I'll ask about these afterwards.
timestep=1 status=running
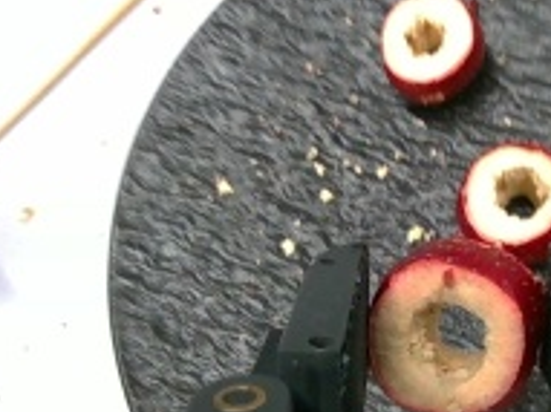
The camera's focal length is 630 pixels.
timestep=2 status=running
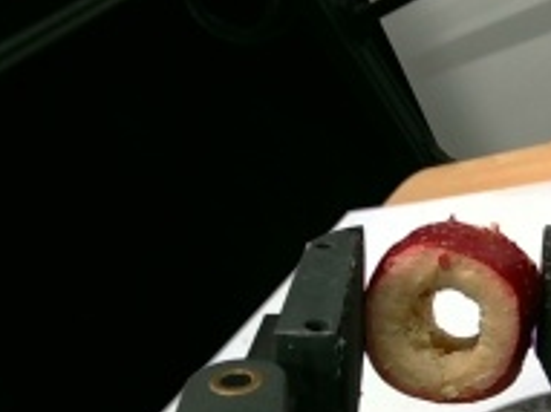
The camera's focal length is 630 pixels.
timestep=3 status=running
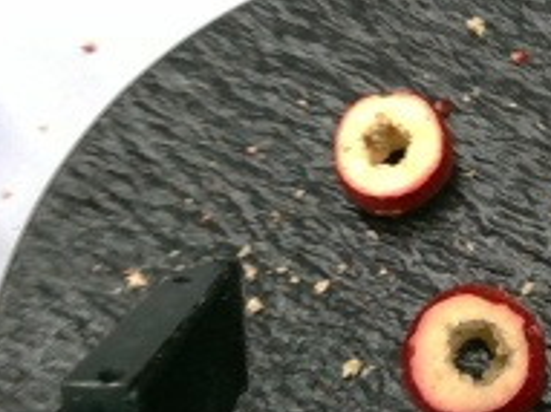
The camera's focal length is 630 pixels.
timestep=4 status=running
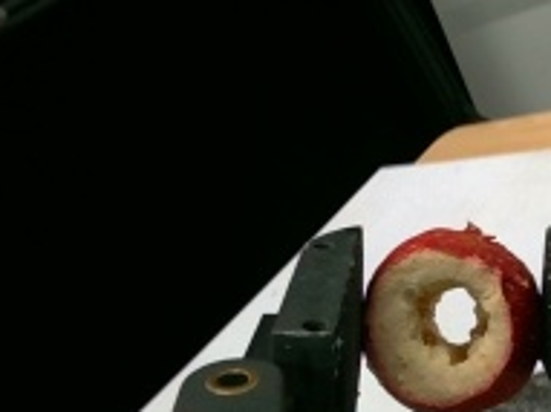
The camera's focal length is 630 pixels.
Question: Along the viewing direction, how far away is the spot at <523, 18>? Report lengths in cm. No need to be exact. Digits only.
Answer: 163

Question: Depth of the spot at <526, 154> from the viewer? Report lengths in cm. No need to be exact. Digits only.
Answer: 47

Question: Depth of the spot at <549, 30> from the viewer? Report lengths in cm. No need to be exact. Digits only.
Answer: 160

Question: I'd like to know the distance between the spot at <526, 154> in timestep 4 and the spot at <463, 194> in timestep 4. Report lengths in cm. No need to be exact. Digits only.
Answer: 6

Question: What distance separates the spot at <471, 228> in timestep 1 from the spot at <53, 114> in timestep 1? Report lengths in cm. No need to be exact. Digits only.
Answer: 19

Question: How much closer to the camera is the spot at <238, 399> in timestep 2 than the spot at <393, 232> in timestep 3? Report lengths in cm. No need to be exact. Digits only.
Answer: 9

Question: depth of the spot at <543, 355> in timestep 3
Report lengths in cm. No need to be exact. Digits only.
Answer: 12

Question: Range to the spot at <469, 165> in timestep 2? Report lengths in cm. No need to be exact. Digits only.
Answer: 60

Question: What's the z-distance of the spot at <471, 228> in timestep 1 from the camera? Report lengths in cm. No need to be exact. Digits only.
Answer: 14

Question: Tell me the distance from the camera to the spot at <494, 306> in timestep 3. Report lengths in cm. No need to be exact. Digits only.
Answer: 12

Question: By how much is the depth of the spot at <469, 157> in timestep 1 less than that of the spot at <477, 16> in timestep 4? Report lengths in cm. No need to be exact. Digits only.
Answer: 156

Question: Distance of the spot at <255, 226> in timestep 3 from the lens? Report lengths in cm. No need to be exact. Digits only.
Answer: 17

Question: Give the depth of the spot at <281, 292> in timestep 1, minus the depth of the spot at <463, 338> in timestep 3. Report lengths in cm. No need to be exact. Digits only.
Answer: 6

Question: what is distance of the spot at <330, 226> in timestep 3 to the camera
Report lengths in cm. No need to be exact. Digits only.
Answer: 16

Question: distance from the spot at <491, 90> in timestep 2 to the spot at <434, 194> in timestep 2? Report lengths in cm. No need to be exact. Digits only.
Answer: 128

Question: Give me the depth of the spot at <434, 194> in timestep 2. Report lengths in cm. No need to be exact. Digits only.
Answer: 59

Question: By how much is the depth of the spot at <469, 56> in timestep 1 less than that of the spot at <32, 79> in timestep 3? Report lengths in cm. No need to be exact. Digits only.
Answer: 7

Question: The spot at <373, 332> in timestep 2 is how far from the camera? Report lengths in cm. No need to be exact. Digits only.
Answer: 9

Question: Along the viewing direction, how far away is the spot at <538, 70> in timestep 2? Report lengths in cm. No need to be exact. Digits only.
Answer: 161

